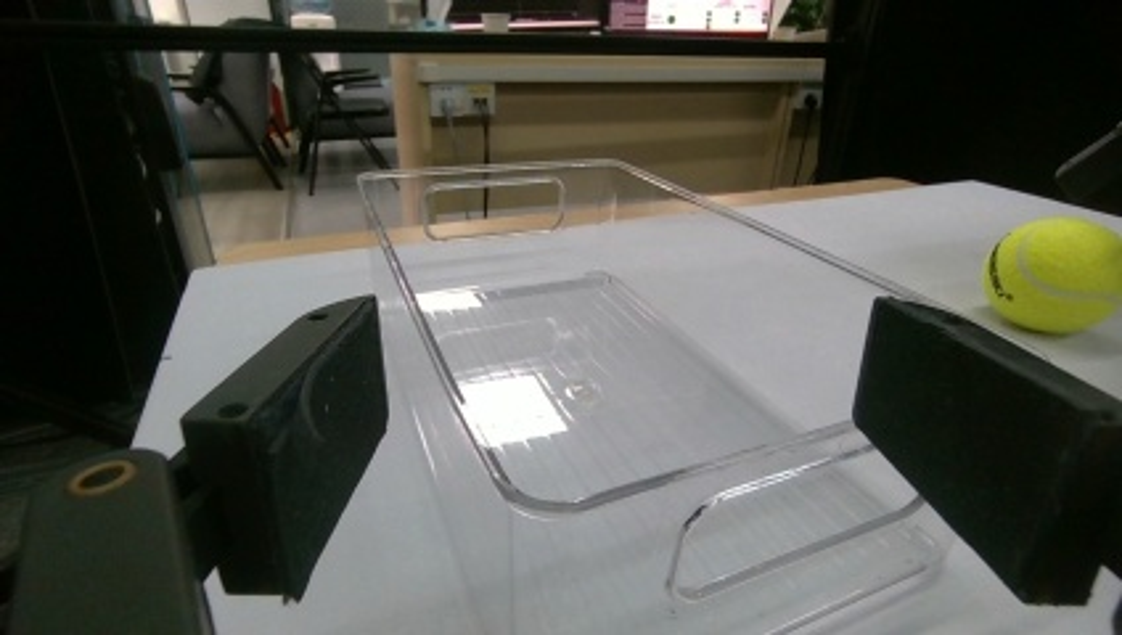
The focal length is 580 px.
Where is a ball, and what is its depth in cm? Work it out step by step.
Position in the image: (1054, 273)
Edge pixels: (1050, 218), (1050, 332)
Span in the image = 332 - 218 = 114 px
Real span ~ 6.6 cm
Distance from the camera = focal length * real span / span in the image = 580 * 6.6 / 114 = 33.6 cm
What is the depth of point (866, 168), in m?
1.050
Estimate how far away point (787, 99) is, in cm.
158.2
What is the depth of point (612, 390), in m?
0.284
